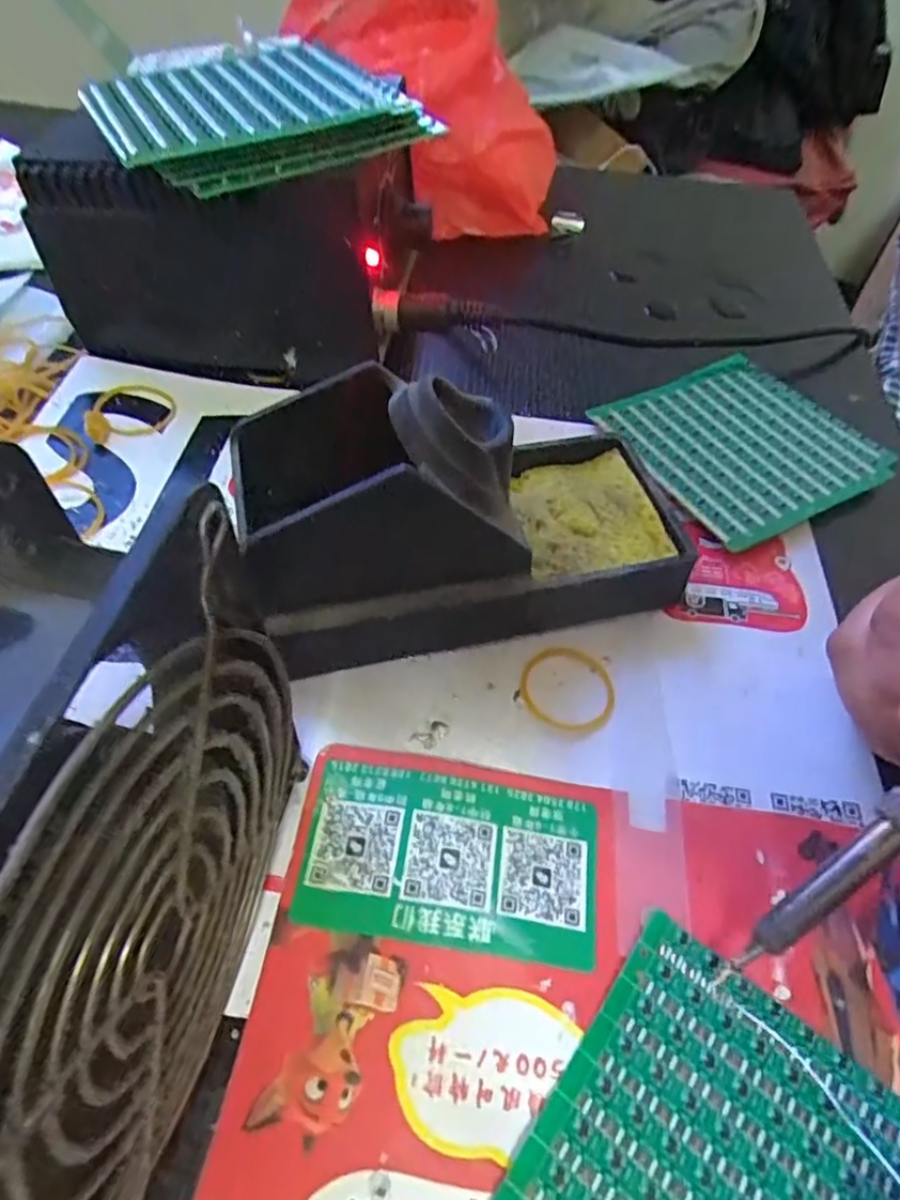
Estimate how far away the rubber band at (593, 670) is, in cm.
22.0
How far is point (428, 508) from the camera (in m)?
0.179
